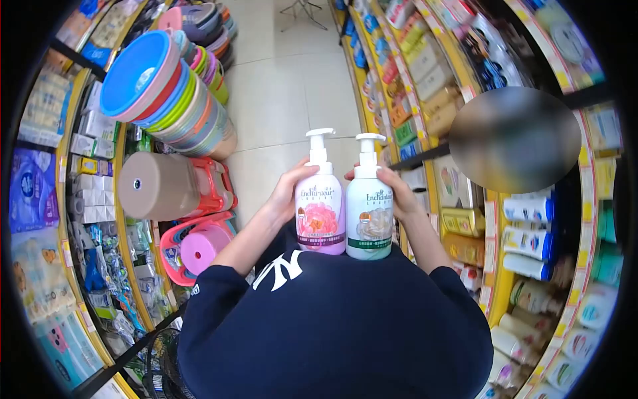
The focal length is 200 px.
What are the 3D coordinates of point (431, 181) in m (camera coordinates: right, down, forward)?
(0.397, -0.078, 0.621)

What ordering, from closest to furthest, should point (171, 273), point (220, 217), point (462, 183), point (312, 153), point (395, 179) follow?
point (395, 179) → point (312, 153) → point (462, 183) → point (171, 273) → point (220, 217)

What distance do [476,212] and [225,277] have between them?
0.62m

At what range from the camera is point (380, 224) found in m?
0.29

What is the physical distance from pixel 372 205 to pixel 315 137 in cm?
14.0

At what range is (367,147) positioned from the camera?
31.0 centimetres

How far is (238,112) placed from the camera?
4.368 ft

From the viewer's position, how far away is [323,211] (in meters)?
0.29

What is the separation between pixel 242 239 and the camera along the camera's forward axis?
317mm

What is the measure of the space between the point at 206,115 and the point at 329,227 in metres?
0.83

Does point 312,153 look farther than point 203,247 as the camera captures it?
No

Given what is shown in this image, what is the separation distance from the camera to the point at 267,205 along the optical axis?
0.30m

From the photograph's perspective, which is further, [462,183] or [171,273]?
[171,273]

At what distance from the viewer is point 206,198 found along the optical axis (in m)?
0.89

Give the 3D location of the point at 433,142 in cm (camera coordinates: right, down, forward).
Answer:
(39.6, -20.9, 58.5)

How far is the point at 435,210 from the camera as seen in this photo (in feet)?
2.02

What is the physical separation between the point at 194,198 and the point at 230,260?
1.916 feet

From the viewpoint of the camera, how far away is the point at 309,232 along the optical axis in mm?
299

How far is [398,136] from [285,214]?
73.4cm

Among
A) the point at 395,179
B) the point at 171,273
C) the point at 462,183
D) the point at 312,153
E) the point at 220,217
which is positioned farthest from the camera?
the point at 220,217

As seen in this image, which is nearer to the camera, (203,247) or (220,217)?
(203,247)

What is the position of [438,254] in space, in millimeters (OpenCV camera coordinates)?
(222, 92, 316)

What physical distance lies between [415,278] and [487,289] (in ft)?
1.20
